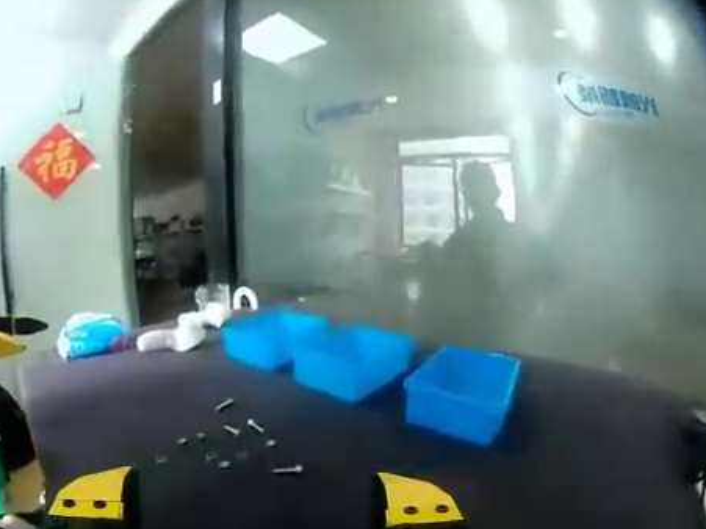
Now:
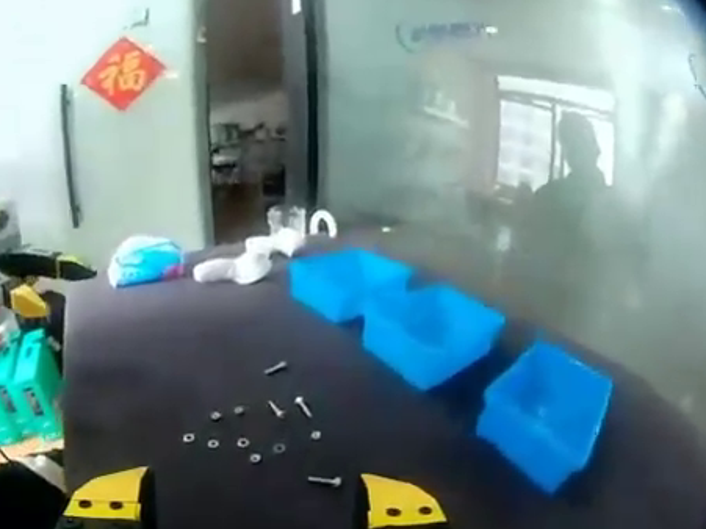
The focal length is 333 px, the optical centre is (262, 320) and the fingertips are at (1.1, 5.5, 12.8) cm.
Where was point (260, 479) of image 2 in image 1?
[232, 479]
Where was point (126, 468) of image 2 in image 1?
[108, 469]
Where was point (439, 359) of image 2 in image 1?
[362, 371]
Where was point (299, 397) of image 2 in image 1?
[250, 420]
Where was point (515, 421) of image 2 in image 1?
[436, 396]
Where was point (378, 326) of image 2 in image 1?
[306, 363]
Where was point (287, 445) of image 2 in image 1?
[248, 453]
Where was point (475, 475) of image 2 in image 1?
[416, 449]
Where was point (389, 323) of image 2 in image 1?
[315, 354]
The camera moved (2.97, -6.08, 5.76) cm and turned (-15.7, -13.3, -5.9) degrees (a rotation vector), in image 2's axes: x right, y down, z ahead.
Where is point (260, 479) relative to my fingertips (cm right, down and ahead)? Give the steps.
Match in image 1: (232, 479)
Lens distortion: small
With the camera's turn undone = (232, 479) rotated by (15.7, 13.3, 5.9) degrees = (299, 378)
Parallax in y = 378 − 479 = -101 px
Pixels from centre = 378 − 320 = 58 px
Depth = (focal length × move down − pixels from centre × move ahead) ÷ parallax = (333 × (-6.08) − 58 × 5.76) ÷ (-101) = (-2024.64 − 334.08) ÷ (-101) = -2358.72 ÷ (-101) = 23.4 cm
Right of the camera ≈ -0.1 cm
Down from the camera ≈ 12.3 cm
From the fingertips = (right, down, depth) − fingertips = (-0.1, 12.3, 23.4) − (1.1, 5.5, 12.8) = (-1.2, 6.8, 10.6) cm
Would the fingertips close on that exact spot? no
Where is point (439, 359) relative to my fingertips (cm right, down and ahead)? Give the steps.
Match in image 1: (362, 371)
Lens distortion: large, but it has little effect on this depth
With the camera's turn undone = (362, 371) rotated by (15.7, 13.3, 5.9) degrees = (452, 295)
Parallax in y = 295 − 359 = -64 px
Pixels from centre = 295 − 320 = -25 px
Depth = (focal length × move down − pixels from centre × move ahead) ÷ parallax = (333 × (-6.08) − (-25) × 5.76) ÷ (-64) = (-2024.64 − (-144)) ÷ (-64) = -1880.64 ÷ (-64) = 29.4 cm
Right of the camera ≈ 17.4 cm
Down from the camera ≈ 3.9 cm
From the fingertips = (right, down, depth) − fingertips = (17.4, 3.9, 29.4) − (1.1, 5.5, 12.8) = (16.3, -1.6, 16.6) cm
Would the fingertips close on that exact spot? no
